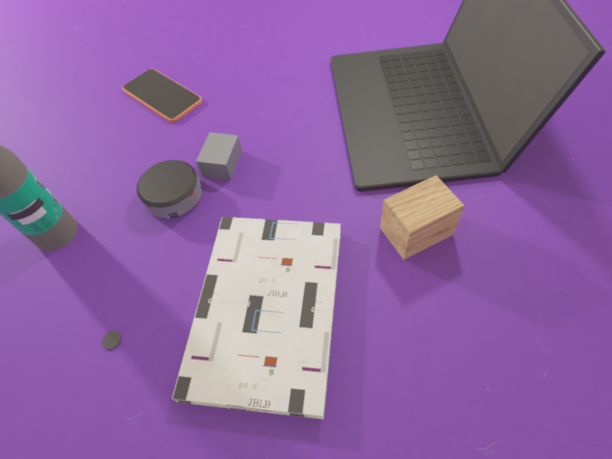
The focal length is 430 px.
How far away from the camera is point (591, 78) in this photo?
2.279 feet

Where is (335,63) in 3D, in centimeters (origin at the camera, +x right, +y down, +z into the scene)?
(5.1, -28.8, 74.5)

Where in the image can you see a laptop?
[461, 93]

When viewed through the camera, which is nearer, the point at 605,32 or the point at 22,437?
the point at 22,437

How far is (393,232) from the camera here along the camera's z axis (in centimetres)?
52.9

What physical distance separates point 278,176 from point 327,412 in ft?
1.087

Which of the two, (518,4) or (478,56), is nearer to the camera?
(518,4)

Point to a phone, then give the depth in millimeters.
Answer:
(162, 95), 738 millimeters

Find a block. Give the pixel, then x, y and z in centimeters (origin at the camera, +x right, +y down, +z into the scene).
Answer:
(420, 216), at (13.2, -1.5, 49.5)

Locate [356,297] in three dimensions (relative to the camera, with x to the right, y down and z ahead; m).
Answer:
(0.060, 0.081, 0.514)

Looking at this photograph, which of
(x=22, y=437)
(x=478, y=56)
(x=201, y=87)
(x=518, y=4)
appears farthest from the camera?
(x=201, y=87)

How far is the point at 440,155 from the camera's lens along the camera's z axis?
61.0cm

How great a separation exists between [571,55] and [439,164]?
195mm

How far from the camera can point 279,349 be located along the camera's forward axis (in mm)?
468

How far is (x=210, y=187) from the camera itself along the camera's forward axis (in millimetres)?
626

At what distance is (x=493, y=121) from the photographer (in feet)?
1.996

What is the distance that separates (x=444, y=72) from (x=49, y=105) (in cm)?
68.8

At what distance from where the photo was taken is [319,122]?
2.247 feet

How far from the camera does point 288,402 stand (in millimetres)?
437

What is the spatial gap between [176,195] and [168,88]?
271 millimetres

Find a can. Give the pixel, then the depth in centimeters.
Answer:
[169, 189], 58.4 centimeters
